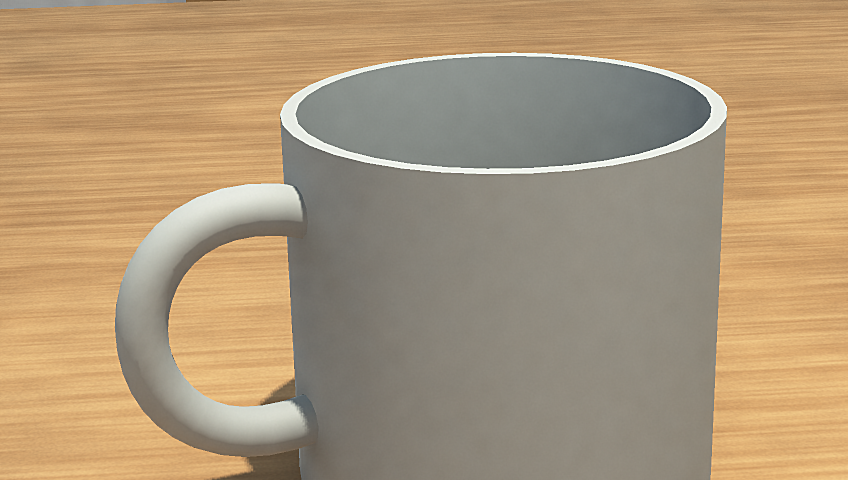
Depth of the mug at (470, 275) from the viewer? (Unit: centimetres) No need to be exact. approximately 28 centimeters
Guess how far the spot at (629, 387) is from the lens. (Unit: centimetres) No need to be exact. approximately 30 centimeters
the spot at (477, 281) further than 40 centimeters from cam no
